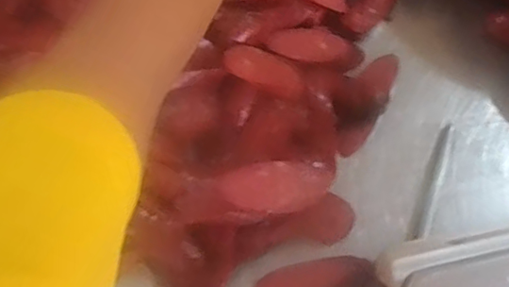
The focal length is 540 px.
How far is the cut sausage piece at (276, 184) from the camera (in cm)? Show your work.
Edge pixels: (217, 183), (332, 183)
Physical size ≈ 8.6 cm
Size in the image = 332 − 217 = 115 px
Depth = focal length × physical size / size in the image = 540 × 8.6 / 115 = 40.4 cm
